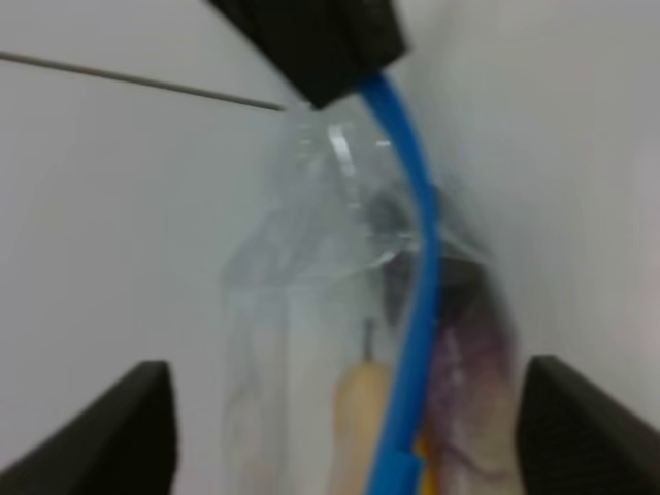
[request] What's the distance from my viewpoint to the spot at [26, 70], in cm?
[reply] 39.3 centimeters.
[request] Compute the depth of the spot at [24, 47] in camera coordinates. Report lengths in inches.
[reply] 15.8 inches.
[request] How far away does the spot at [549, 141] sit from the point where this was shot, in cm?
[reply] 22.5 centimeters.
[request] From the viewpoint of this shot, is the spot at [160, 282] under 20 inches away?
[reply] Yes.
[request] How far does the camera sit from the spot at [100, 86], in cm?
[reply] 40.5 centimeters.
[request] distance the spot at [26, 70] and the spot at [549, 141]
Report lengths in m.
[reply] 0.322 meters.
